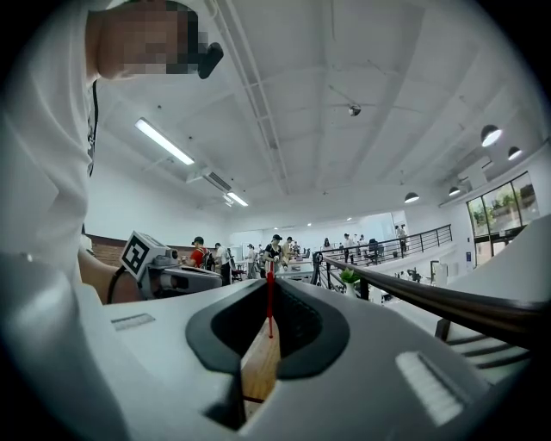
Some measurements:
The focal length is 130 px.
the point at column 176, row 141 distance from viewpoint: 1.98 m.
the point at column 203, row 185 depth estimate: 2.69 m.
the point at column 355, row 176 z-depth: 4.08 m.
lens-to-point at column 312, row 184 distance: 4.59 m.
